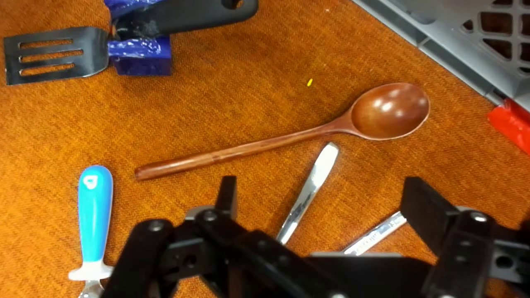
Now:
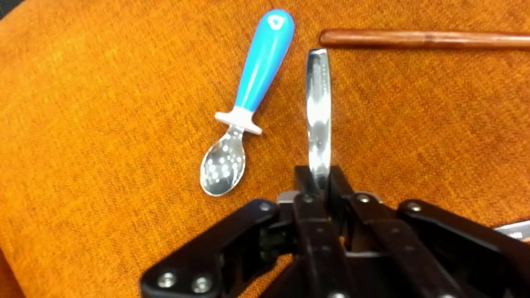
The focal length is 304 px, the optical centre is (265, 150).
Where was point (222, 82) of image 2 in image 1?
[69, 235]
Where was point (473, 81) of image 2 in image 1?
[259, 173]
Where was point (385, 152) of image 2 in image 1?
hidden
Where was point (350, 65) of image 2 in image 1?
[168, 188]
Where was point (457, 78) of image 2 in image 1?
[248, 174]
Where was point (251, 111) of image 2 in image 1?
[99, 260]
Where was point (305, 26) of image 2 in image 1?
[122, 166]
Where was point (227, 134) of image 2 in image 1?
[86, 286]
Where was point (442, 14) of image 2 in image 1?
[221, 127]
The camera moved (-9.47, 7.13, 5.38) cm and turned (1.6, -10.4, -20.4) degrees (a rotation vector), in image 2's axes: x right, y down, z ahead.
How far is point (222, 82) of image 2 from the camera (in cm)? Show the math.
Same point in image 1: (69, 235)
Lens distortion: small
Corrected for the turn = (69, 235) rotated by (-1.6, 10.4, 20.4) degrees = (122, 177)
Shift in x = 122 - 222 = -100 px
Pixels from centre = 122 - 265 = -143 px
Depth = (focal length * move right - pixels from centre * move ahead) / shift = (304 * (-9.47) - (-143) * 5.38) / (-100) = (-2878.88 - (-769.34)) / (-100) = -2109.54 / (-100) = 21.1 cm
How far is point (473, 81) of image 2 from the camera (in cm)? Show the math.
Same point in image 1: (259, 173)
Lens distortion: small
Corrected for the turn = (259, 173) rotated by (-1.6, 10.4, 20.4) degrees = (304, 188)
Shift in x = 304 - 473 = -169 px
Pixels from centre = 304 - 265 = 39 px
Depth = (focal length * move right - pixels from centre * move ahead) / shift = (304 * (-9.47) - 39 * 5.38) / (-169) = (-2878.88 - 209.82) / (-169) = -3088.7 / (-169) = 18.3 cm
